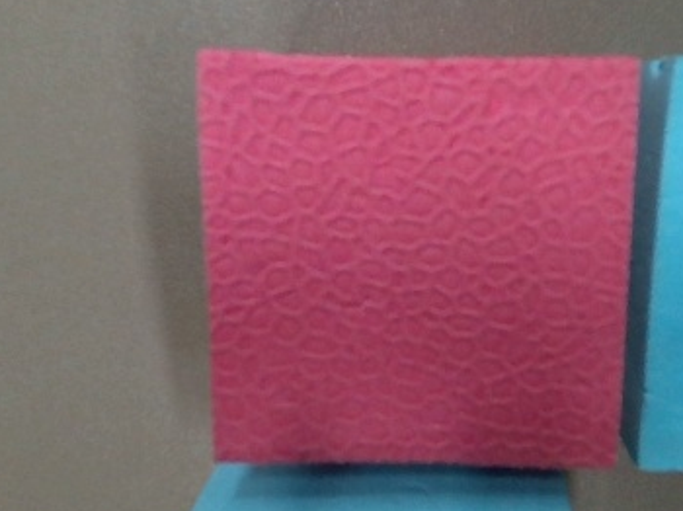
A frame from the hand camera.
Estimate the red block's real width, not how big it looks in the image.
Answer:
In reality, the red block is 6 cm wide.
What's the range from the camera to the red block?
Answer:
The distance between the lens and the red block is 10 cm.
